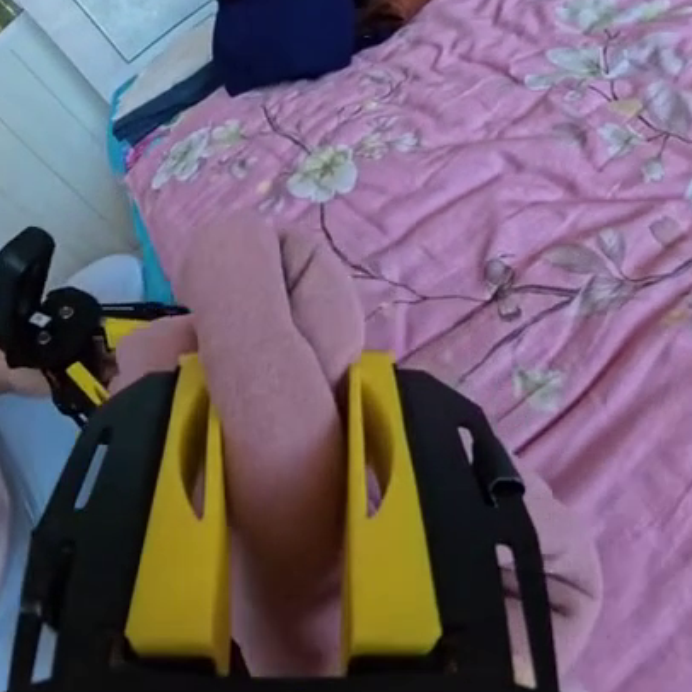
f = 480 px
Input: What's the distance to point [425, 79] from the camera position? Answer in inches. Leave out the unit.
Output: 19.7
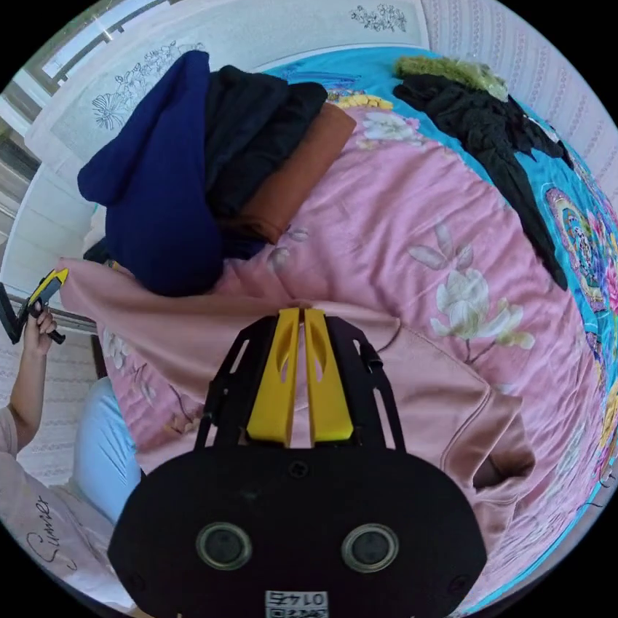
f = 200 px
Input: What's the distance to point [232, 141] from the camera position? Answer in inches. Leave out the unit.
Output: 6.4
